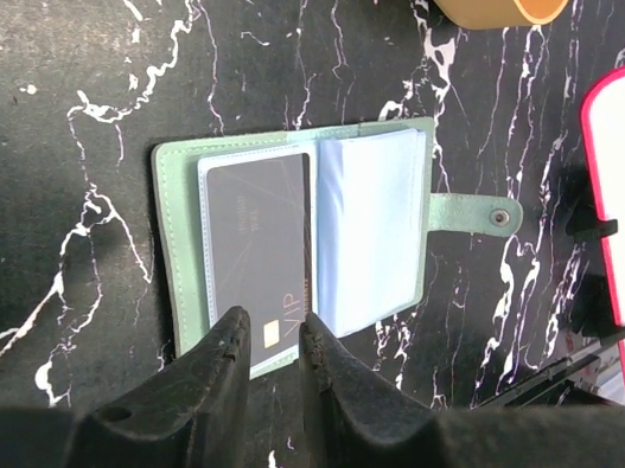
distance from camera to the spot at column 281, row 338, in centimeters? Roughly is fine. Roughly 22 centimeters
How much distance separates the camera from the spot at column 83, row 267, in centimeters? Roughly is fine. Roughly 17 centimeters
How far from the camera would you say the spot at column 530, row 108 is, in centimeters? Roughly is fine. Roughly 35 centimeters
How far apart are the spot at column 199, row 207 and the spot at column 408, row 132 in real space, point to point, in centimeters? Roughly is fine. Roughly 11 centimeters
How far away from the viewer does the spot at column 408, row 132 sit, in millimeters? Roughly 250 millimeters
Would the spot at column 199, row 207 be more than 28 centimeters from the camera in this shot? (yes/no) No
